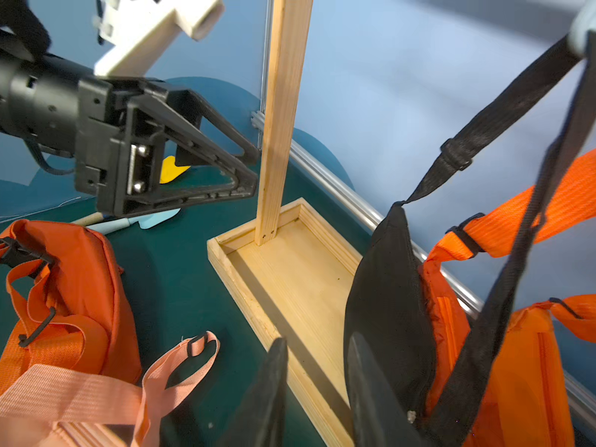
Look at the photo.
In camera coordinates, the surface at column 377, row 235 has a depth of 38 cm.
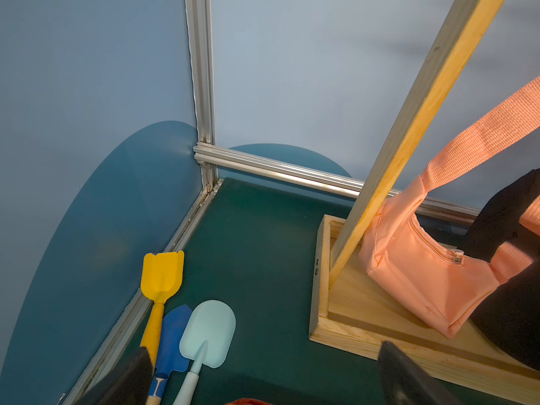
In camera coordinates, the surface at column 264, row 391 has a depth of 29 cm.
